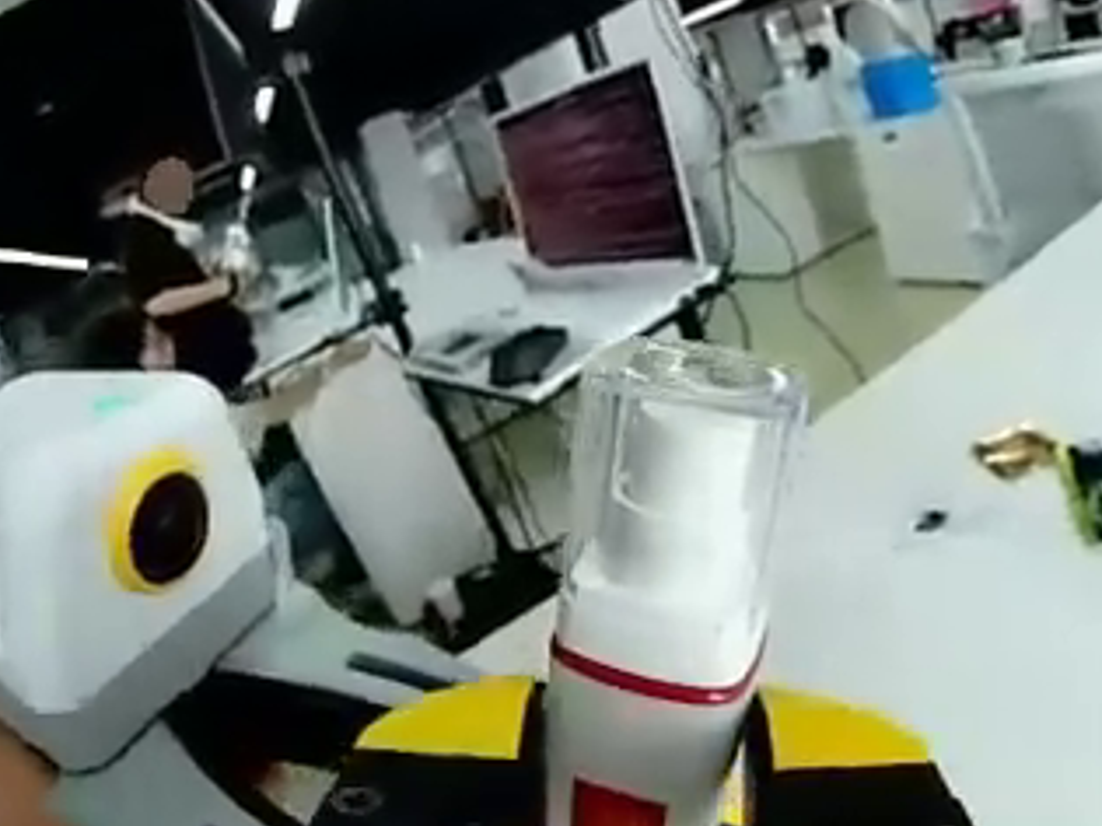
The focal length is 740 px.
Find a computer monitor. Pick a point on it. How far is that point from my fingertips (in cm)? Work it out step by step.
Where the fingertips would meet: pixel (700, 651), depth ≈ 12.8 cm
Computer monitor: pixel (596, 187), depth ≈ 84.8 cm
Forward = object depth − fingertip depth = 84.8 − 12.8 = 72.0 cm
Right of the fingertips ≈ -6.0 cm
Down from the fingertips ≈ -24.4 cm
Distance = √(forward² + right² + down²) = √(72.0² + (-6.0)² + (-24.4)²) = 76.3 cm
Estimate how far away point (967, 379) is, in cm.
64.8
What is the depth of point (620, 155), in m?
0.794
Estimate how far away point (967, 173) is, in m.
1.228
